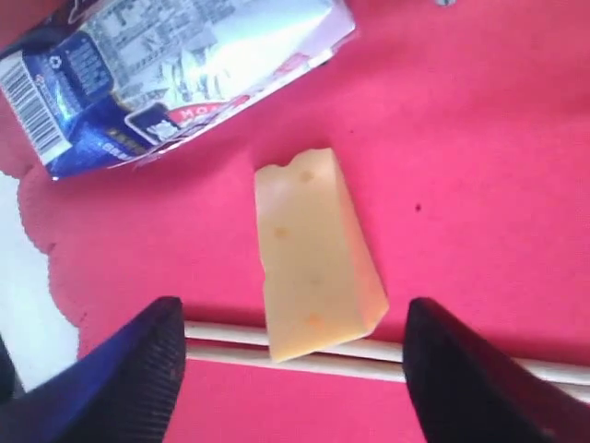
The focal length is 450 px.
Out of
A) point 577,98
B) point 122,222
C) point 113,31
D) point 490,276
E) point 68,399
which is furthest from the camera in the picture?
point 122,222

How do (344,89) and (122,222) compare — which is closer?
(344,89)

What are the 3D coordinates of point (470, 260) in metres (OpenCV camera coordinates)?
(0.066, 0.021, 0.170)

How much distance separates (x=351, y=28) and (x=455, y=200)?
7.1 cm

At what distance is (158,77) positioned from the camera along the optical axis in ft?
0.414

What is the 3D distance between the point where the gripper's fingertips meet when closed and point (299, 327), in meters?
0.027

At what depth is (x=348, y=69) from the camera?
0.526 feet

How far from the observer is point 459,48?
0.151 metres

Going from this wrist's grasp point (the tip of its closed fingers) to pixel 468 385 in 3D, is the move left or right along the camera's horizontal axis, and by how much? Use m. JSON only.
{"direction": "right", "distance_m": 0.030}

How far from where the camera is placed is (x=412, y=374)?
0.113 m

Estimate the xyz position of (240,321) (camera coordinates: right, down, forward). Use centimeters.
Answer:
(-2.3, 5.2, 20.0)

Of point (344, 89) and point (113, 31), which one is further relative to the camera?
point (344, 89)

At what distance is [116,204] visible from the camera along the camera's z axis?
0.637 ft

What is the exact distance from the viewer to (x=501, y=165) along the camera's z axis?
0.158 m

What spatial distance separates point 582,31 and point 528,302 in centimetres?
9.4

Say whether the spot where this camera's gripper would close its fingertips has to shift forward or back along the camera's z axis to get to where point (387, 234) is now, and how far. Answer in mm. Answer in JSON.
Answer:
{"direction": "forward", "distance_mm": 54}

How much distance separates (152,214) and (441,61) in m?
0.127

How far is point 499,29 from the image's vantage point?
0.147 metres

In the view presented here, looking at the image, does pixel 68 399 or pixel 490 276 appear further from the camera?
pixel 490 276

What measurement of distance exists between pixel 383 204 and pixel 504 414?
0.107 metres

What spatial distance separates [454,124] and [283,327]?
3.55 inches

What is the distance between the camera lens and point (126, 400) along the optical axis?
0.269 ft

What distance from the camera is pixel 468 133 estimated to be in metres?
0.158

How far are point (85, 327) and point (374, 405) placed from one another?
0.138 meters

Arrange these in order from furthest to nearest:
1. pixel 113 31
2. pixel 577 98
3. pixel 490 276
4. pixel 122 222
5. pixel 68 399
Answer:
pixel 122 222 → pixel 490 276 → pixel 577 98 → pixel 113 31 → pixel 68 399

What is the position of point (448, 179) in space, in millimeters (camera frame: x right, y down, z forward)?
(56, -9, 164)

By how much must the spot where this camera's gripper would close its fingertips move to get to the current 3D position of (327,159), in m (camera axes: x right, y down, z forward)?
(0.011, -0.050, 0.047)
